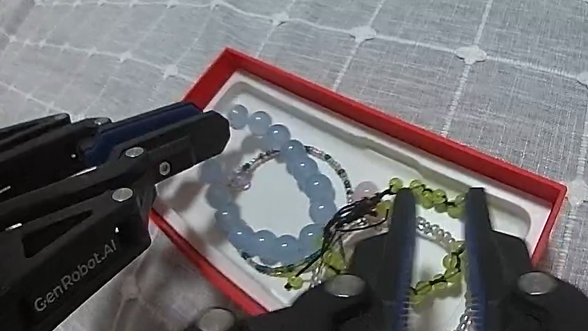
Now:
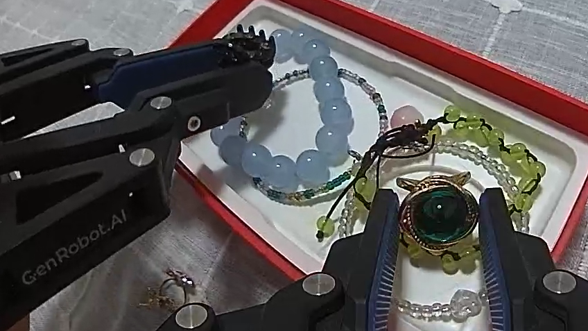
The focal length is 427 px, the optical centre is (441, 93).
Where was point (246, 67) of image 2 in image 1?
moved
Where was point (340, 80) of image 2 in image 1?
[311, 157]
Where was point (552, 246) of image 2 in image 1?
hidden
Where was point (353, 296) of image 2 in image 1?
on the gripper
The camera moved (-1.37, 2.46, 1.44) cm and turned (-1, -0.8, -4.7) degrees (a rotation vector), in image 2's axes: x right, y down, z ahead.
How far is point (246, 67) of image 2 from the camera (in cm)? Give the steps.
Match in image 1: it moved, so can't triangulate
Depth by eye ~ 14.3 cm
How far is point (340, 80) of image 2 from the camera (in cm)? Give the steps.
Match in image 1: (311, 157)
Lens distortion: small
Corrected for the turn = (311, 157) rotated by (1, 0.8, 4.7) degrees = (313, 139)
Parallax in y = 139 - 80 = 59 px
Pixels from centre = 139 - 93 = 46 px
Depth = (focal length * move down - pixels from centre * move ahead) / parallax = (427 * 2.46 - 46 * 1.44) / 59 = (1050.42 - 66.24) / 59 = 984.18 / 59 = 16.7 cm
